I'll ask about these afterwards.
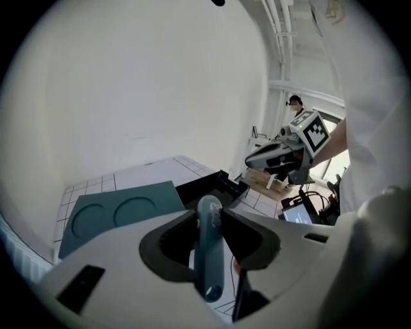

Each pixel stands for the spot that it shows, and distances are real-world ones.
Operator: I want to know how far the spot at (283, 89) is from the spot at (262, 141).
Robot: Roughly 1.654 m.
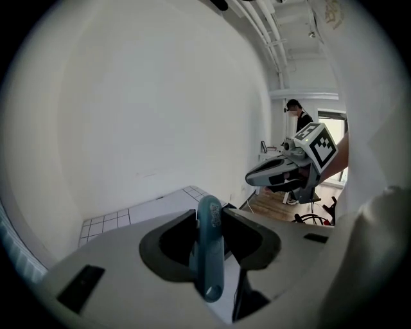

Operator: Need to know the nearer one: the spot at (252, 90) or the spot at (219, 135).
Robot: The spot at (219, 135) sits closer.
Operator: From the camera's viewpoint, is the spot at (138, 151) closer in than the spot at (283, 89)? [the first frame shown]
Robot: Yep
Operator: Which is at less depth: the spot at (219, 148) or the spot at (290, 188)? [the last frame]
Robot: The spot at (290, 188) is nearer the lens.
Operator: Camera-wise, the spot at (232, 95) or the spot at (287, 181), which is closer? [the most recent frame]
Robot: The spot at (287, 181) is closer to the camera.
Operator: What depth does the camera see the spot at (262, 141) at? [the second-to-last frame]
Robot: Roughly 1.364 m from the viewpoint.
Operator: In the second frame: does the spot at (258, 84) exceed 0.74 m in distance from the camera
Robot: Yep
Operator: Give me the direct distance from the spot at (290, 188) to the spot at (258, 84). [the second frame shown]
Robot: The distance is about 1.802 m.
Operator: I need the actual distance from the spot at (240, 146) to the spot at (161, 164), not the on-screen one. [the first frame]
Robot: Estimated: 1.095 m.
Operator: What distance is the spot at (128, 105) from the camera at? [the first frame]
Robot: 0.277 m from the camera.
